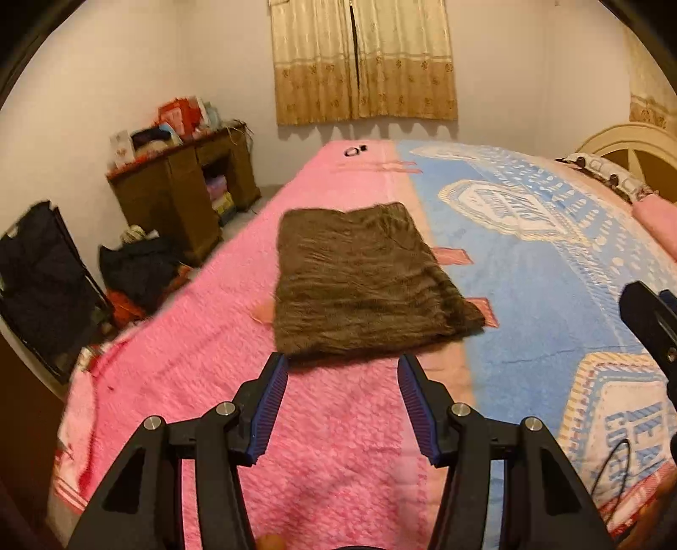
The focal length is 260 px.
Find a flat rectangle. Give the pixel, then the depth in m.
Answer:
(364, 279), 0.257 m

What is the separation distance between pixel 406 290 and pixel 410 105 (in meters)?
2.054

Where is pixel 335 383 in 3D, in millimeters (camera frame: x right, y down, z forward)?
(-3, 73, 195)

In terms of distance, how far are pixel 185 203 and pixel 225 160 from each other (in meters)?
0.684

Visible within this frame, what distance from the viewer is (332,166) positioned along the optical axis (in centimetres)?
74.2

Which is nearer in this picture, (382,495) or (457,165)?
(382,495)

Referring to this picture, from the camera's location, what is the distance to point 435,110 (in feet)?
5.282

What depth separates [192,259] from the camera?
141.5 cm

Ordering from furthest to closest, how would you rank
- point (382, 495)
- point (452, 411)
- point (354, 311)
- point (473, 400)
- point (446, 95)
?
1. point (446, 95)
2. point (354, 311)
3. point (473, 400)
4. point (382, 495)
5. point (452, 411)

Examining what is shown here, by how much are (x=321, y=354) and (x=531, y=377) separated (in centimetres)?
19.4

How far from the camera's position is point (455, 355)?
0.210 meters

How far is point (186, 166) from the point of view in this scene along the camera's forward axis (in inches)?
47.29

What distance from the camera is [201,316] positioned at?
0.265 metres

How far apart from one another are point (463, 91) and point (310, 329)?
2.315 metres

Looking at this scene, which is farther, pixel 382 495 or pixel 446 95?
pixel 446 95

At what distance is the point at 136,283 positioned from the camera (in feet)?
3.520

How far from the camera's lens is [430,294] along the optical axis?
23.7 centimetres

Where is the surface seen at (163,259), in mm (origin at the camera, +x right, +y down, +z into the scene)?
(-1001, -176, 1222)
